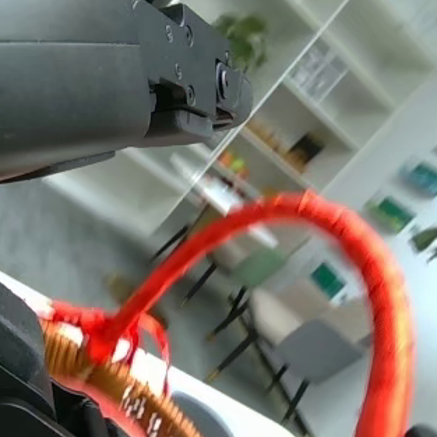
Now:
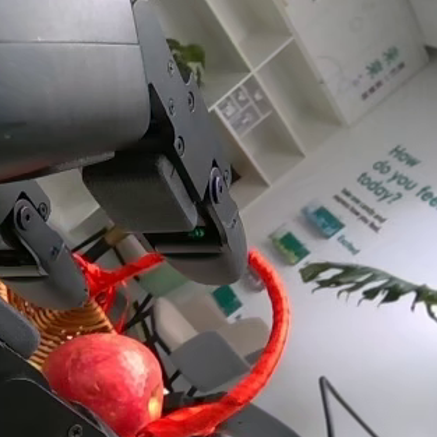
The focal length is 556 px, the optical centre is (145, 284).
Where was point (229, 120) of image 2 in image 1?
[303, 88]
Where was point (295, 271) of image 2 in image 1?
[403, 241]
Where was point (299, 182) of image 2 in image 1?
[391, 140]
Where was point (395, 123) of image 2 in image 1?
out of view
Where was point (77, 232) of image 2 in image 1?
[160, 233]
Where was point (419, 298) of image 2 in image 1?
out of view
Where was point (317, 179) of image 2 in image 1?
[412, 133]
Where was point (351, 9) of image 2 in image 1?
out of view
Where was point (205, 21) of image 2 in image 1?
out of view
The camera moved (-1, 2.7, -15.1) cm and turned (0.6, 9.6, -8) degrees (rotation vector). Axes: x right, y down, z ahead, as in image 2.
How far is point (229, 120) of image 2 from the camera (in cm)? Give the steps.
Same point in image 1: (303, 88)
Lens distortion: small
Corrected for the turn = (303, 88) rotated by (-0.6, -9.6, 8) degrees = (230, 118)
Parallax in y = 118 − 120 = -2 px, too small to triangulate
Estimated depth ≈ 383.1 cm
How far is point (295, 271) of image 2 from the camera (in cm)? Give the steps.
Same point in image 1: (403, 241)
Lens distortion: small
Corrected for the turn = (403, 241) rotated by (-0.6, -9.6, 8) degrees = (300, 277)
Parallax in y = 277 − 271 = 6 px, too small to triangulate
Estimated depth ≈ 347.3 cm
